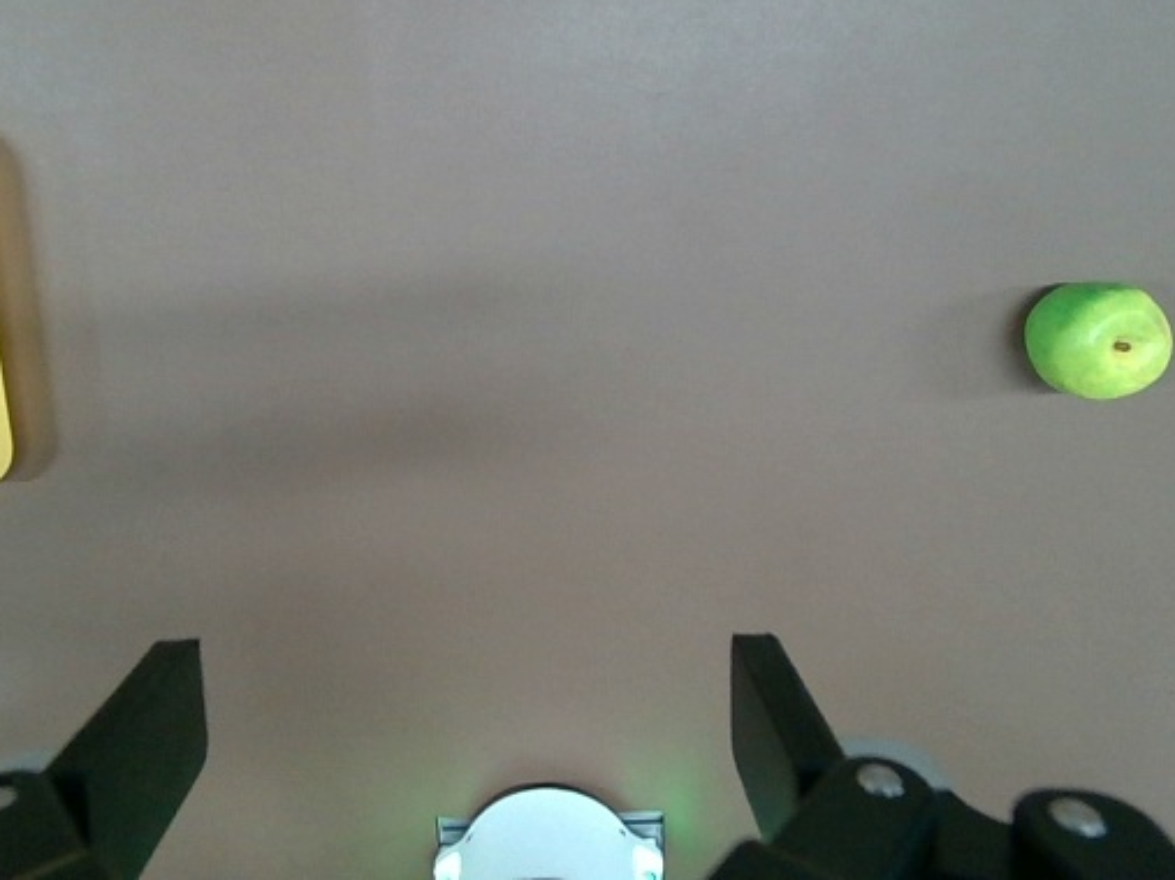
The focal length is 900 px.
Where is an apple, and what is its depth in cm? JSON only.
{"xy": [1099, 341], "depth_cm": 57.4}
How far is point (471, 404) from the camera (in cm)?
66.2
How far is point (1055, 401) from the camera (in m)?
0.648
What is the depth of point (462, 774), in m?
0.732
